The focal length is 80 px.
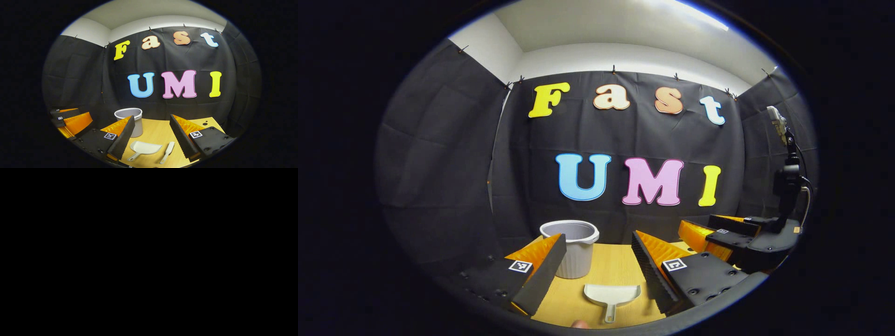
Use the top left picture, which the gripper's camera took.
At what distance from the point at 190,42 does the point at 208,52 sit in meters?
0.179

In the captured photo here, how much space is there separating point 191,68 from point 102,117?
41.79 inches

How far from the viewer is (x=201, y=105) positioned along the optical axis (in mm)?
503

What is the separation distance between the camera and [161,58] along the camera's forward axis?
564 millimetres

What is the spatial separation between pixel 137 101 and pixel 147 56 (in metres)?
0.478

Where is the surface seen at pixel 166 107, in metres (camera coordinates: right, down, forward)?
(0.148, 0.210, 0.607)

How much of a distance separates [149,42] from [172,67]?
0.335 meters

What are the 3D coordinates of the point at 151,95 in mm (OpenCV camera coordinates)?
(14, 95, 640)

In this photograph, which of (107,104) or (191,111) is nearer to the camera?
(191,111)

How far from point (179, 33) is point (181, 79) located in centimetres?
47.6

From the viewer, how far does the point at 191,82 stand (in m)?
0.517

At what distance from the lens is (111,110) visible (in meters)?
0.779

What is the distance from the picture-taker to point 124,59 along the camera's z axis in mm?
684

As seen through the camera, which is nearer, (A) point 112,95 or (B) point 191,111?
(B) point 191,111

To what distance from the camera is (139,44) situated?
61.1cm

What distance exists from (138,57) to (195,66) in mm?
501

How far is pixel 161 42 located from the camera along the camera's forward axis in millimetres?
545

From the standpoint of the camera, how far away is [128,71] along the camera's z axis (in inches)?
26.97

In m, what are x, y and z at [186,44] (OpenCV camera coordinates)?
(0.311, -0.390, 0.480)

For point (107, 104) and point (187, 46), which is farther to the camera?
point (107, 104)

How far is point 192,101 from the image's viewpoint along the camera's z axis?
0.528 meters
